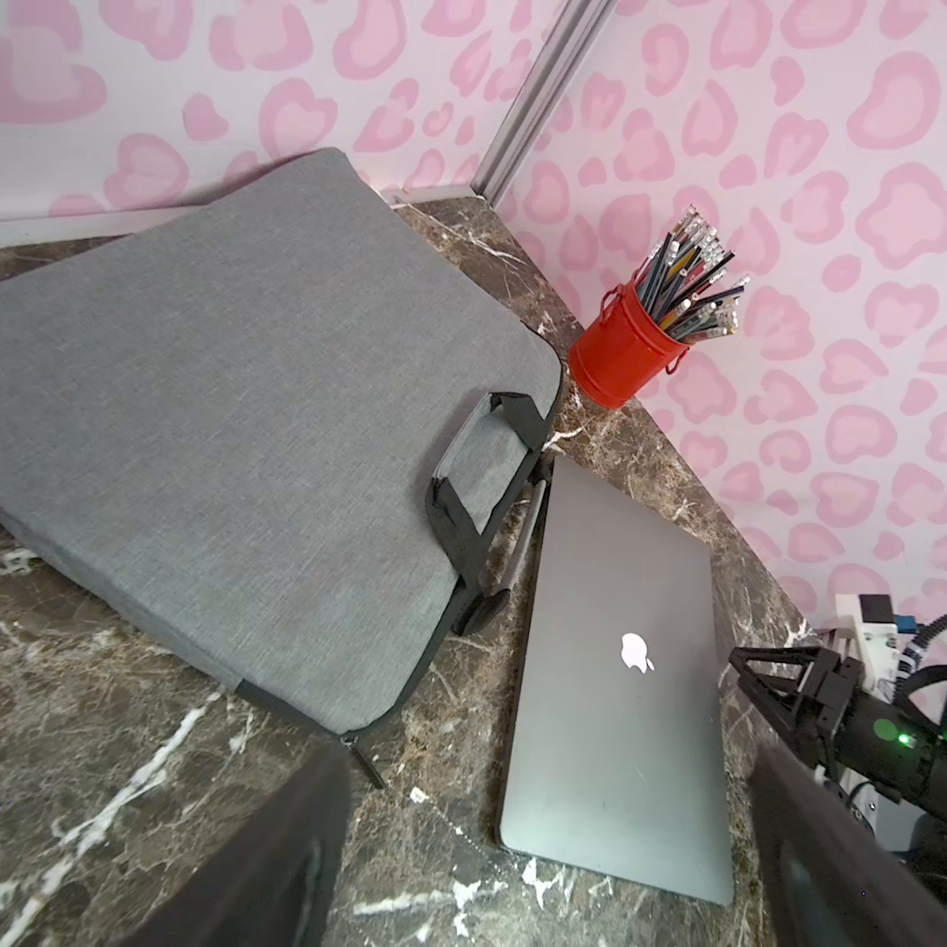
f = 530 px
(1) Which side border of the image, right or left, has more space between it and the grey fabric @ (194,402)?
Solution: Right
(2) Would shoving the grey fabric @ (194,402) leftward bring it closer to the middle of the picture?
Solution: No
